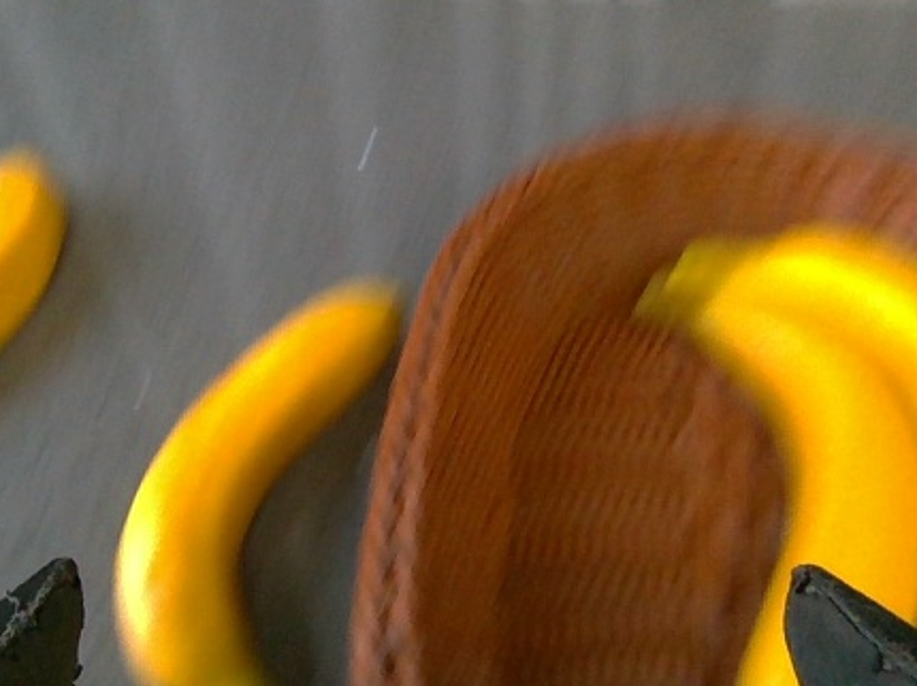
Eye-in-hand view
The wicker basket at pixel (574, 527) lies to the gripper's right.
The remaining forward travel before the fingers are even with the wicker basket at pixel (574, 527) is 161 millimetres.
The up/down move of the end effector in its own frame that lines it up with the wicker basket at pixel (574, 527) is 120 millimetres down.
